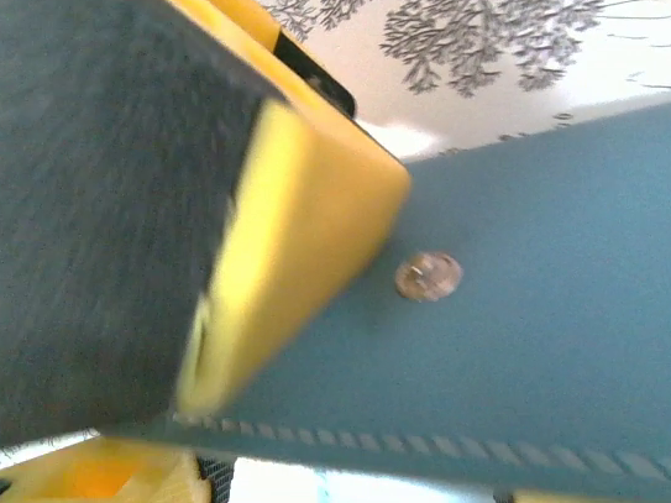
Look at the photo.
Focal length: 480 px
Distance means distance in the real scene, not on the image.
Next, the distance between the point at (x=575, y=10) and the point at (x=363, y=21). about 0.050 metres
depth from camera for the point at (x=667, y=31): about 0.089 metres
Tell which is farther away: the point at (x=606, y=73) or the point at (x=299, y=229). the point at (x=606, y=73)
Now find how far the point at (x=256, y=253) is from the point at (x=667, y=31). about 0.095 metres
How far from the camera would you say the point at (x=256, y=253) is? about 0.042 metres
